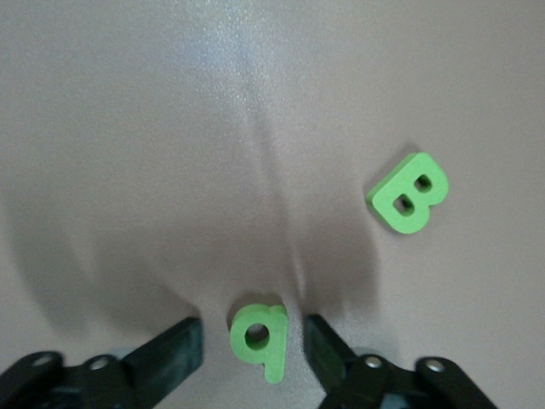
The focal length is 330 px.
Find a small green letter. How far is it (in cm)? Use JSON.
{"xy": [267, 351], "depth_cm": 14.0}
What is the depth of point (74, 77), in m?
0.128
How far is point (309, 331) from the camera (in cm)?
14.3
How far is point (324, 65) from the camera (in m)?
0.135
